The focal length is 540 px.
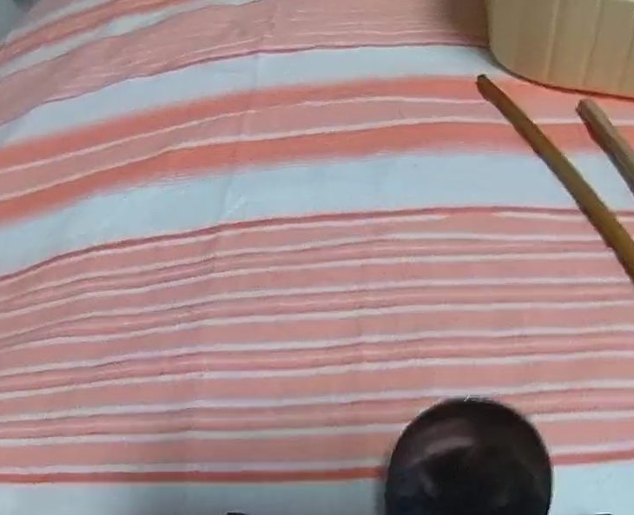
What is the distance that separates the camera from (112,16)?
333 mm

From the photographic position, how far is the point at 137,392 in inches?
5.56

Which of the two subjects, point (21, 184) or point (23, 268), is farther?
point (21, 184)

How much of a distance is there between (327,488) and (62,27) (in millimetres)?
390

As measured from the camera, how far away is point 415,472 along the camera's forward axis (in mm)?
101

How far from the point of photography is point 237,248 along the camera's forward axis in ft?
0.545

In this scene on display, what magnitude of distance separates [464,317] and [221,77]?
0.161 meters

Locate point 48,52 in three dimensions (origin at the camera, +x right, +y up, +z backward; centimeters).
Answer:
(-19.0, 15.2, -32.4)

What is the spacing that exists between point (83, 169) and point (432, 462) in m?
0.185

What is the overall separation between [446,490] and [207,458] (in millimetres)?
61

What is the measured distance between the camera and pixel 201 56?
25.2 centimetres

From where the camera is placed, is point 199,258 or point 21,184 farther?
point 21,184

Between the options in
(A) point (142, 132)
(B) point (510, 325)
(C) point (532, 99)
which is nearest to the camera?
(B) point (510, 325)

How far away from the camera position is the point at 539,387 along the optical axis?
0.121m

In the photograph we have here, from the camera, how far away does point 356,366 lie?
13.4cm

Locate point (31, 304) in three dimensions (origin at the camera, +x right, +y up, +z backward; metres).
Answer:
(-0.102, -0.011, -0.172)

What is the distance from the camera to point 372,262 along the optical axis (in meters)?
0.153

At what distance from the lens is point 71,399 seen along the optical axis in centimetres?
14.5

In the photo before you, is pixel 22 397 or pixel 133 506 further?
pixel 22 397

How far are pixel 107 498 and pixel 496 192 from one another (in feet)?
0.475

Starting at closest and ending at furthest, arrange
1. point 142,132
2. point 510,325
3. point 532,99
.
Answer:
point 510,325, point 532,99, point 142,132

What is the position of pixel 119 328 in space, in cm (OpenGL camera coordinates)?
(-6.1, -1.9, -15.7)

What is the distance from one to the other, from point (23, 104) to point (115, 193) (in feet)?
0.462
